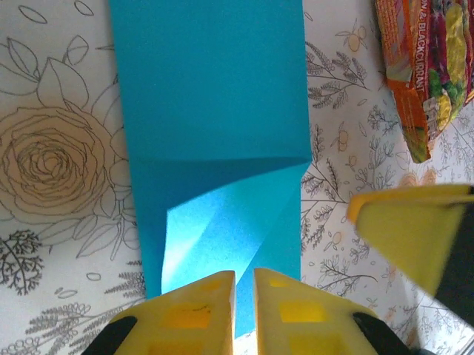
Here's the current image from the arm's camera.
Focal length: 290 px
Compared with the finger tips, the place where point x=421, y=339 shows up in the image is lower.
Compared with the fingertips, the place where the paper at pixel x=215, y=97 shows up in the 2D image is higher.
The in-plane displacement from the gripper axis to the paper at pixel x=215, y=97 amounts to 1.3cm left and 4.7cm up.
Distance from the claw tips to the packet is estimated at 19.3cm.
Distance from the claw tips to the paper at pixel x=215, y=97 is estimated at 8.2cm.
